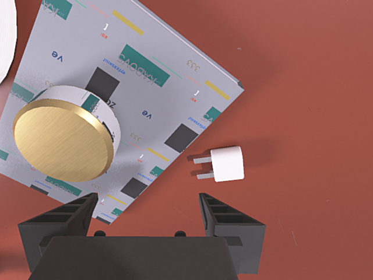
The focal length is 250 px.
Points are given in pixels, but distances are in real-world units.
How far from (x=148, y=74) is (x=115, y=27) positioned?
0.04 metres

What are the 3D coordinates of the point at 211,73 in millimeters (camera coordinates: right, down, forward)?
(19, -52, 198)

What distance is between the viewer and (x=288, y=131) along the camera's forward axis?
0.25 meters

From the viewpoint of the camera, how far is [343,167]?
0.904 ft

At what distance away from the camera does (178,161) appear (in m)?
0.27

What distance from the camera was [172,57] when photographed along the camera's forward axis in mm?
190

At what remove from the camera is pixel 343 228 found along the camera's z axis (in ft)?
1.09

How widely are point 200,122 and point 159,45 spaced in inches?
2.97

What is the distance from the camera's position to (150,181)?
0.871 ft

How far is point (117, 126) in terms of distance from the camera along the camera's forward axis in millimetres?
214

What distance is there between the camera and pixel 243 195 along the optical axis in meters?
0.30

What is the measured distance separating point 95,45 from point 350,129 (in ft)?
0.79

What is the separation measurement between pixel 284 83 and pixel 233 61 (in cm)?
4.9

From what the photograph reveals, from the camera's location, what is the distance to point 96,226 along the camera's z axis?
0.34 metres

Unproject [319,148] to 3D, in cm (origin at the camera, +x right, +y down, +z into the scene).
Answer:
(13.0, 0.8, 26.1)

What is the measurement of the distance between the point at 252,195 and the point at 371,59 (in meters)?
0.17

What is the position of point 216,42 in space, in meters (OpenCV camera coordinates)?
(0.023, -0.077, 0.202)
